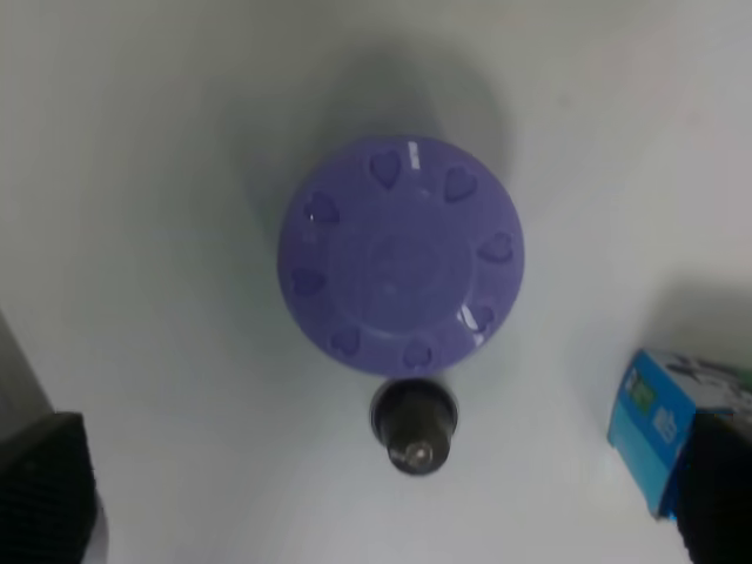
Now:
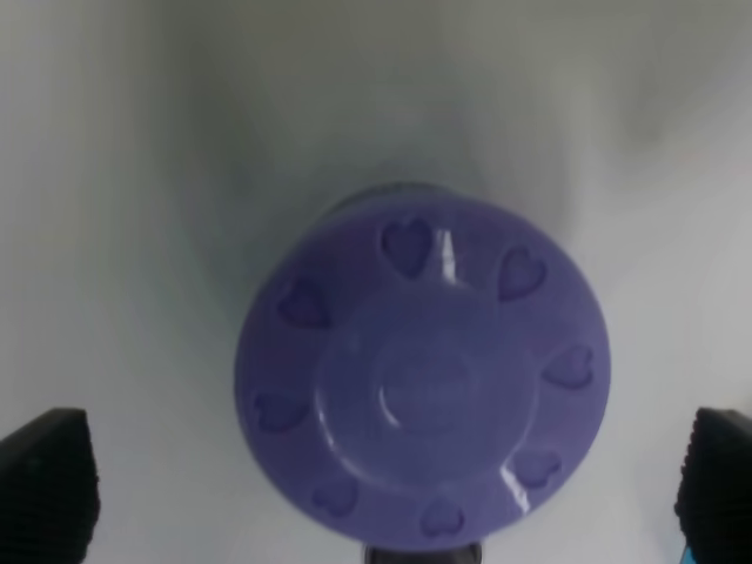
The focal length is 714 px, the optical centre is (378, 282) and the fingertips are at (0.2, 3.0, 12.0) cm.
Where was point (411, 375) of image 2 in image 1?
[391, 253]
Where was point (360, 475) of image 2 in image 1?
[360, 322]
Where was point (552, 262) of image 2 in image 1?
[481, 177]
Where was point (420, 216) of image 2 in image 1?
[393, 148]
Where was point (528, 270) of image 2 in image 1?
[464, 182]
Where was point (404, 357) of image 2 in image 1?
[386, 241]
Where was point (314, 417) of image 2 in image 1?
[330, 284]
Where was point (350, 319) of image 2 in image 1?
[351, 216]
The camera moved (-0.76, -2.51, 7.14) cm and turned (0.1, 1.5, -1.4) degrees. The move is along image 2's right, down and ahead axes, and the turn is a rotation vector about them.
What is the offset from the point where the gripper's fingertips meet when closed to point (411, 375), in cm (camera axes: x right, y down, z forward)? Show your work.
In image 1: (391, 253)
Lens distortion: small
Corrected for the turn = (391, 253) rotated by (-0.1, -1.5, 1.4) degrees = (373, 254)
Shift in y = 254 - 375 = -121 px
Pixels from centre = 254 - 282 = -28 px
Depth = (focal length * move down - pixels from centre * move ahead) / shift = (714 * (-2.51) - (-28) * 7.14) / (-121) = (-1792.14 - (-199.92)) / (-121) = -1592.22 / (-121) = 13.2 cm
Right of the camera = (x - centre x) * depth / focal length = (411 - 378) * 13.2 / 714 = 0.6 cm
Down from the camera = (y - centre y) * depth / focal length = (375 - 282) * 13.2 / 714 = 1.7 cm
From the fingertips = (right, down, depth) - fingertips = (0.6, 1.7, 13.2) - (0.2, 3.0, 12.0) = (0.4, -1.3, 1.2) cm
Would closing now pinch that exact spot? maybe
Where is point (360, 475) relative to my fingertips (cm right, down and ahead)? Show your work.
In image 1: (360, 322)
Lens distortion: small
Corrected for the turn = (360, 322) rotated by (-0.1, -1.5, 1.4) degrees = (340, 323)
Shift in y = 323 - 475 = -152 px
Pixels from centre = 323 - 282 = 41 px
Depth = (focal length * move down - pixels from centre * move ahead) / shift = (714 * (-2.51) - 41 * 7.14) / (-152) = (-1792.14 - 292.74) / (-152) = -2084.88 / (-152) = 13.7 cm
Right of the camera = (x - centre x) * depth / focal length = (360 - 378) * 13.7 / 714 = -0.3 cm
Down from the camera = (y - centre y) * depth / focal length = (475 - 282) * 13.7 / 714 = 3.7 cm
From the fingertips = (right, down, depth) - fingertips = (-0.3, 3.7, 13.7) - (0.2, 3.0, 12.0) = (-0.5, 0.7, 1.7) cm
Would closing now pinch that exact spot? maybe
